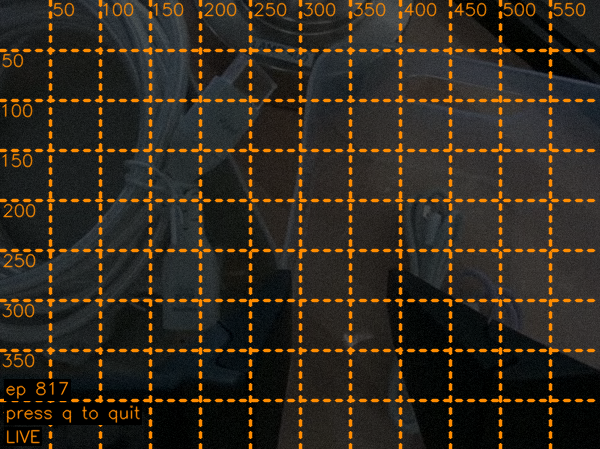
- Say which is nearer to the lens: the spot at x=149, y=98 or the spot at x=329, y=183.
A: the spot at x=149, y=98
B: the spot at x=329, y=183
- A
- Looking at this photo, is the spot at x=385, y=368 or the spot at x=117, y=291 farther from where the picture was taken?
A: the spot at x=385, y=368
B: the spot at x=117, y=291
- A
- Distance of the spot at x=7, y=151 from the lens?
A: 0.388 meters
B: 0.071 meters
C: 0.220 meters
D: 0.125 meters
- C
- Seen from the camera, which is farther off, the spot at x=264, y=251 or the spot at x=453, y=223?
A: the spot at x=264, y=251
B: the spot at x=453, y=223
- B
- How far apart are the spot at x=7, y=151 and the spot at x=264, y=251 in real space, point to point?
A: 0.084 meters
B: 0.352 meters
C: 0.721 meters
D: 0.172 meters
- D
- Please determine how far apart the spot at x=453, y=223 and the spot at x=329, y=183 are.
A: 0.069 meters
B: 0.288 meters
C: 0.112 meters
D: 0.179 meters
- A
